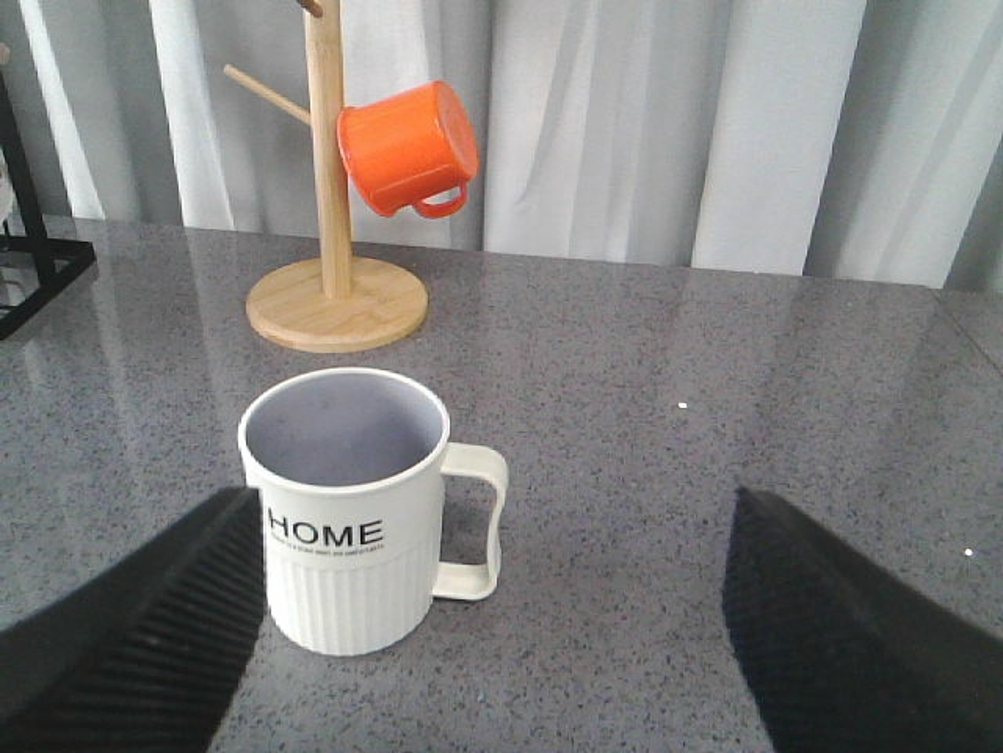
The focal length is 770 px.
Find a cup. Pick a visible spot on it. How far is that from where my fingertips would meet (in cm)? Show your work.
Where the fingertips would meet: pixel (515, 570), depth: about 11.7 cm
Cup: pixel (347, 447), depth: about 36.3 cm
Ahead = object depth - fingertip depth = 36.3 - 11.7 = 24.6 cm
Right of the fingertips: about -7.3 cm
Down from the fingertips: about 1.0 cm
Straight-line distance = sqrt(ahead^2 + right^2 + down^2) = sqrt(24.6^2 + (-7.3)^2 + 1.0^2) = 25.7 cm
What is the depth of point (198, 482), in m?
0.419
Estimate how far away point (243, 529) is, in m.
0.112
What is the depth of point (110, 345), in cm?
52.8
